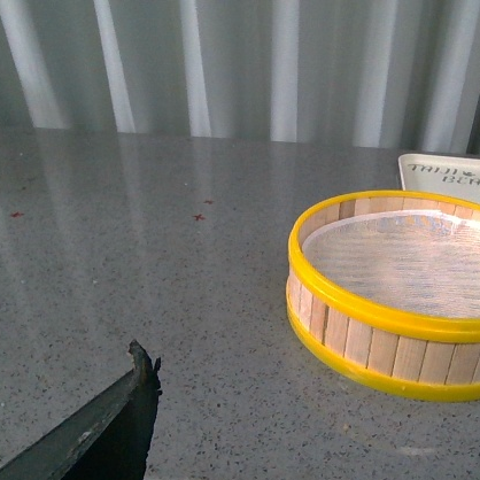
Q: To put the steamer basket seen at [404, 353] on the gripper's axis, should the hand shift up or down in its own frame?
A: For pointing at the steamer basket seen at [404, 353], the required vertical shift in the gripper's own frame is down.
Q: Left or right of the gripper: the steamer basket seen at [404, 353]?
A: To center on the steamer basket, the arm must translate right.
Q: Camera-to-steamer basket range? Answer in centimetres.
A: In camera coordinates, the steamer basket has a depth of 29.3 cm.
